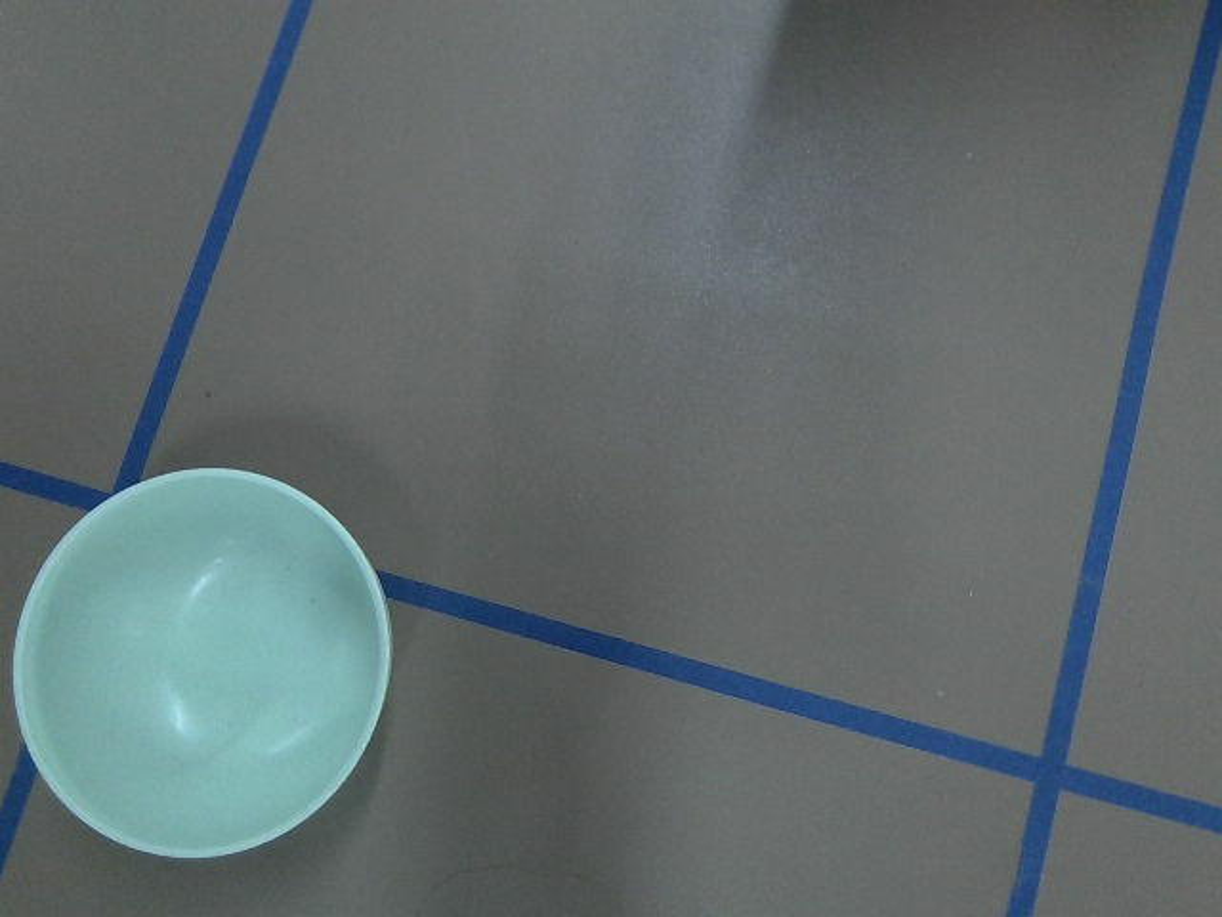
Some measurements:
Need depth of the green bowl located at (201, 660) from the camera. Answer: 35.5 centimeters, roughly.
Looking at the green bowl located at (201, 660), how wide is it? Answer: Somewhere near 13.2 centimeters.
